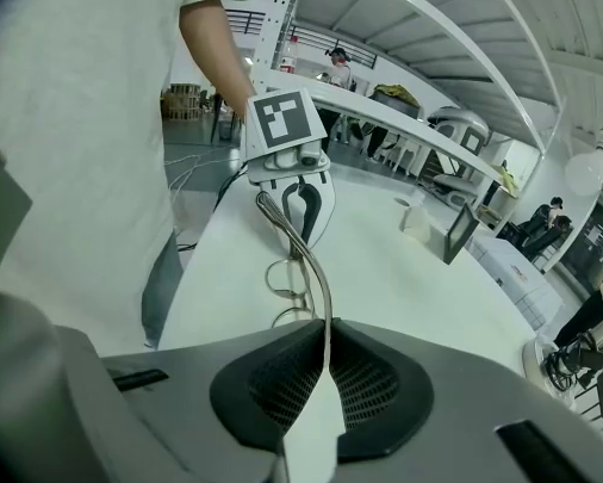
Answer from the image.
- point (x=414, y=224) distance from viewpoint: 36.4 centimetres
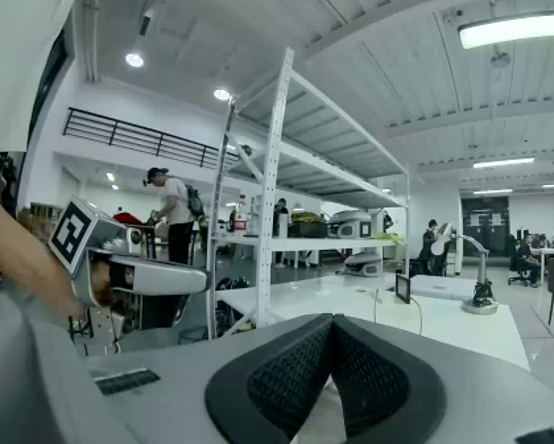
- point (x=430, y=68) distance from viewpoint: 138.3 centimetres
